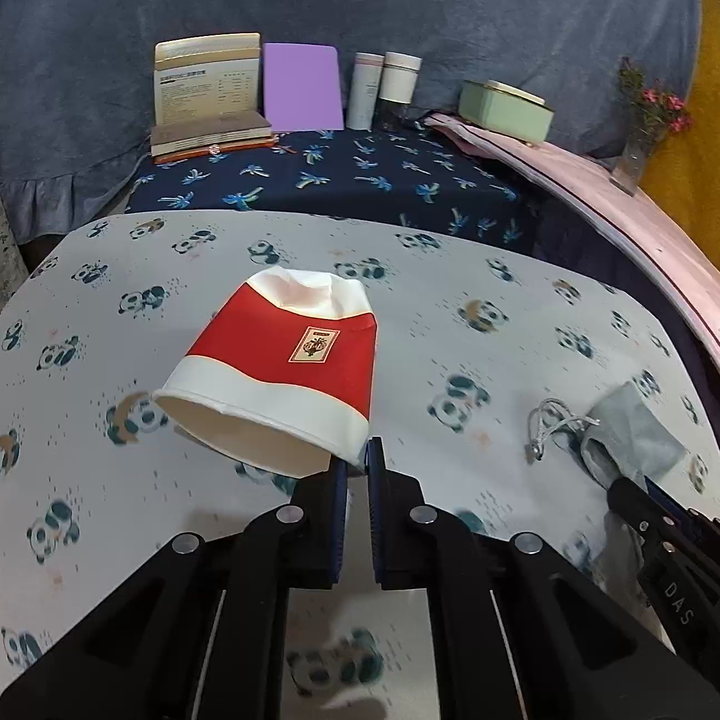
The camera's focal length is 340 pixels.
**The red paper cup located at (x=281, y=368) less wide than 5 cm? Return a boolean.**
False

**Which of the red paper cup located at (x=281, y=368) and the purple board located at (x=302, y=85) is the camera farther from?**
The purple board is deeper.

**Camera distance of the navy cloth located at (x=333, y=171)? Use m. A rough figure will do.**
0.43 m or so.

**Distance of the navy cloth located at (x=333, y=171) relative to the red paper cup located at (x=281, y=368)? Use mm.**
~412 mm

